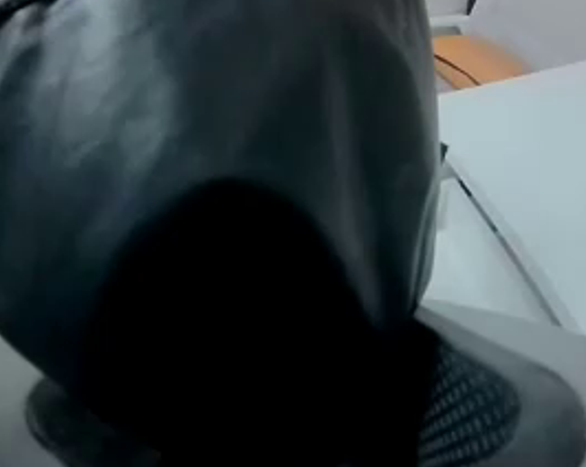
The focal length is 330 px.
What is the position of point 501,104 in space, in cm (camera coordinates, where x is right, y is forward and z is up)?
(22.5, 30.3, 12.7)

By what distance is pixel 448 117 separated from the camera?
11.96 inches

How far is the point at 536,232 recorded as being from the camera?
0.738 feet

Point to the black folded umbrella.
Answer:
(183, 128)

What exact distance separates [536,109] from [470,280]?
0.735 ft

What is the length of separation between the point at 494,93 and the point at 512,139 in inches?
3.04

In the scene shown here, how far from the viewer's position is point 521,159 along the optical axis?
0.262 metres

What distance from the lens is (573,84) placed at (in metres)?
0.303

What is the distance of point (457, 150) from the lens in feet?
0.920

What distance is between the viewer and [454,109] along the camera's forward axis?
12.21 inches

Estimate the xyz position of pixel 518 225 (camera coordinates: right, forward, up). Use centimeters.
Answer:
(17.1, 23.1, -0.2)

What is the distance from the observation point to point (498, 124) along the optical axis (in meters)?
0.289

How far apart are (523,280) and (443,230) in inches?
5.94

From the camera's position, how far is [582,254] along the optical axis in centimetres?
20.7

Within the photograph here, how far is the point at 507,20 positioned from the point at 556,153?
2.253 ft
